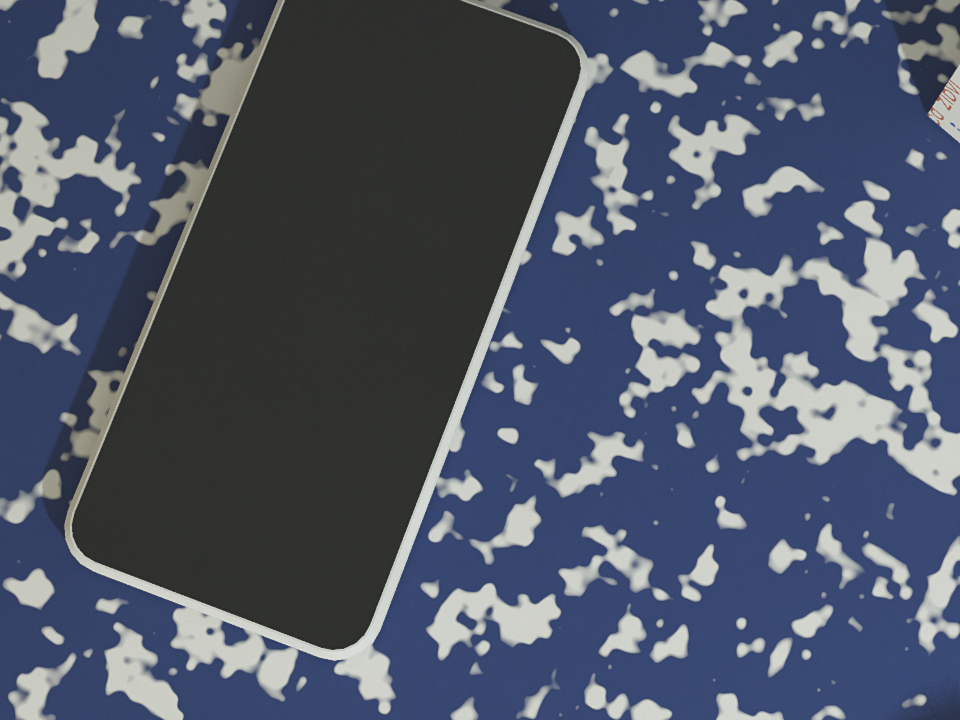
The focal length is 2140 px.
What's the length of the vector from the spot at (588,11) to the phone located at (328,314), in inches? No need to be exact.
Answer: 4
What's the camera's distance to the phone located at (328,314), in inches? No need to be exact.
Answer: 19
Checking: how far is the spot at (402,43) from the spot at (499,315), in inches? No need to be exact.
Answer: 3
